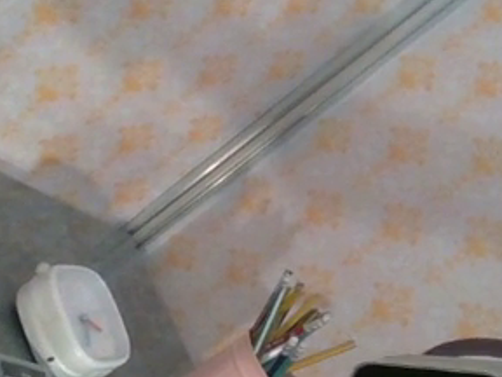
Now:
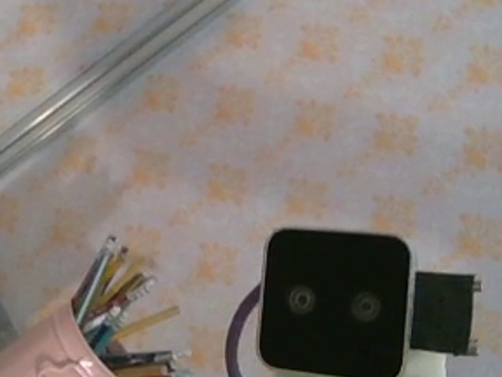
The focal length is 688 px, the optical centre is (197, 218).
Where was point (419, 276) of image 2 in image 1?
moved
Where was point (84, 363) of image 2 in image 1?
out of view
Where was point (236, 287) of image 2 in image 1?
[411, 328]
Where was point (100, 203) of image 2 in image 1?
[273, 243]
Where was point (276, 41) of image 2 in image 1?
[451, 80]
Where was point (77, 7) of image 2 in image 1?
[254, 57]
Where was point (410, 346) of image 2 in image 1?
moved
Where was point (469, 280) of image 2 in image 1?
moved
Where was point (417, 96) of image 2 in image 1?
out of view
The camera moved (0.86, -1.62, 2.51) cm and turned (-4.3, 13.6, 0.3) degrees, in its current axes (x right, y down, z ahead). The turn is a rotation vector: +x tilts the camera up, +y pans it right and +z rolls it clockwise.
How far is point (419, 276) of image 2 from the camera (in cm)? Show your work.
Match in image 1: it moved, so can't triangulate
Depth by eye ≈ 19.2 cm
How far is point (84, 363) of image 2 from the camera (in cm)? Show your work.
Match in image 1: out of view, so can't triangulate
Depth by eye ≈ 56.6 cm
